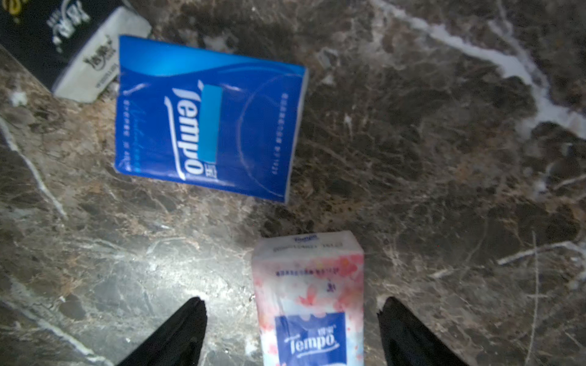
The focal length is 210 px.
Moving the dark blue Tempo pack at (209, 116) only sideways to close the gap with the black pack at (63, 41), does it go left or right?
left
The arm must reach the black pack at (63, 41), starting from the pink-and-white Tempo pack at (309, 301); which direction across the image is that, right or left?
left
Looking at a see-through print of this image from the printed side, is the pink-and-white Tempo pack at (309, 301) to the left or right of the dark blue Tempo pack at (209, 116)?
right
